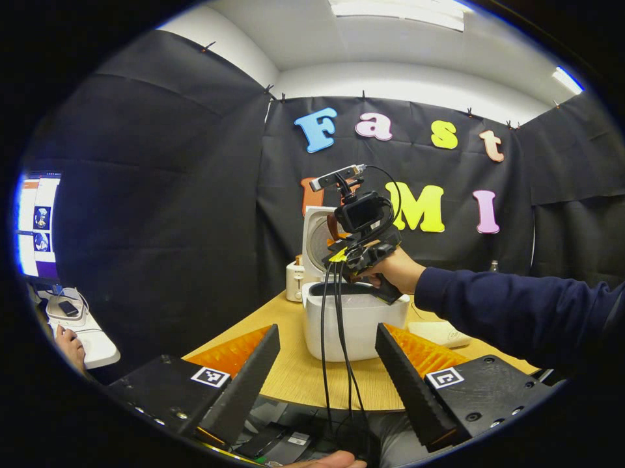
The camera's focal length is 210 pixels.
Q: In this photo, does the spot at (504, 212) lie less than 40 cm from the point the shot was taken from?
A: No.
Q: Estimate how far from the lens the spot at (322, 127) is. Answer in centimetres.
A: 109.0
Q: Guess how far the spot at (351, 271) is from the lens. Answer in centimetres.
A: 34.3
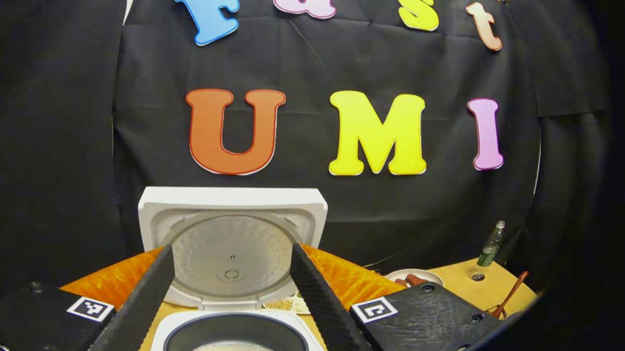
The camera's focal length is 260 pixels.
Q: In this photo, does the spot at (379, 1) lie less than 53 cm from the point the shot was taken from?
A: No.
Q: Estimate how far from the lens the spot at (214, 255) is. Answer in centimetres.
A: 28.6
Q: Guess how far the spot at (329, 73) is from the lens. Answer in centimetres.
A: 74.6
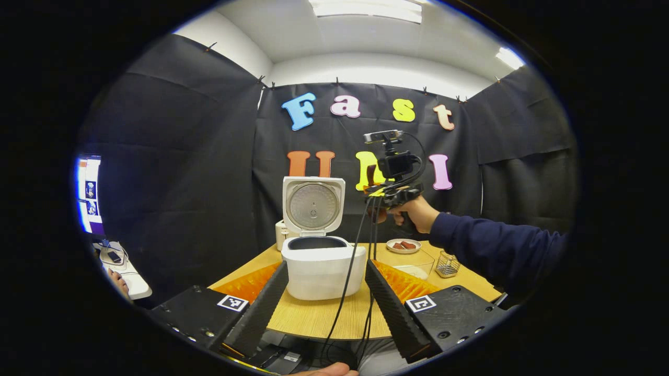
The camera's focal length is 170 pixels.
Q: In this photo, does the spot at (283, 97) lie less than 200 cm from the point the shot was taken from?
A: Yes.
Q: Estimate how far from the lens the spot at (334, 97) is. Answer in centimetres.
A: 108.6
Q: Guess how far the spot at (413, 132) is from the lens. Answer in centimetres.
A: 106.7
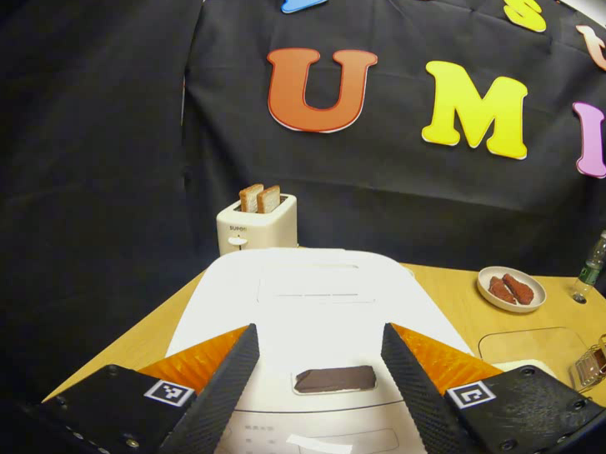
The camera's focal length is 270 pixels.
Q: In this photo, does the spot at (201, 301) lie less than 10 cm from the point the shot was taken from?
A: No.
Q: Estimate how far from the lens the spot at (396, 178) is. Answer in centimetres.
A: 68.8
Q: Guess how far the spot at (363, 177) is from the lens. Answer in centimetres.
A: 70.5
